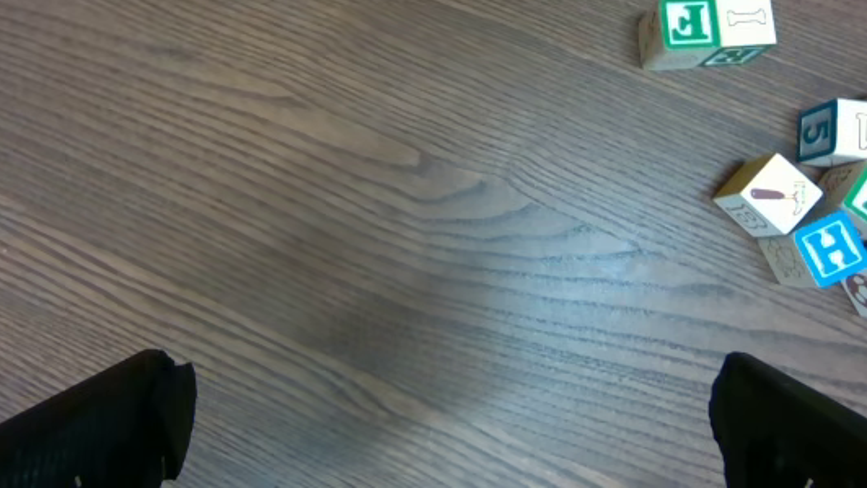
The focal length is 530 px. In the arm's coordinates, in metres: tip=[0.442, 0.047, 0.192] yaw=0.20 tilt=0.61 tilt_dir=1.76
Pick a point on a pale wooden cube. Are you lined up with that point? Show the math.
Pale wooden cube: at (768, 195)
Going straight down, the gripper lands at: (427, 314)
Gap right in the image ~ 0.171 m
Gap up in the image ~ 0.062 m
Image right, in the arm's axes = (cos(yaw), sin(yaw)) = (cos(0.20), sin(0.20)) = (0.980, 0.199)
Image up, in the arm's axes = (-sin(yaw), cos(yaw)) = (-0.199, 0.980)
Move = gap right * image right + gap up * image up = 0.171 * (0.980, 0.199) + 0.062 * (-0.199, 0.980) = (0.155, 0.095) m
New position = tip + move = (0.442, 0.047) + (0.155, 0.095) = (0.597, 0.142) m
Distance to move = sqrt(0.155**2 + 0.095**2) = 0.182 m
Lined up (within 0.02 m)? 0.182 >= 0.02, so no
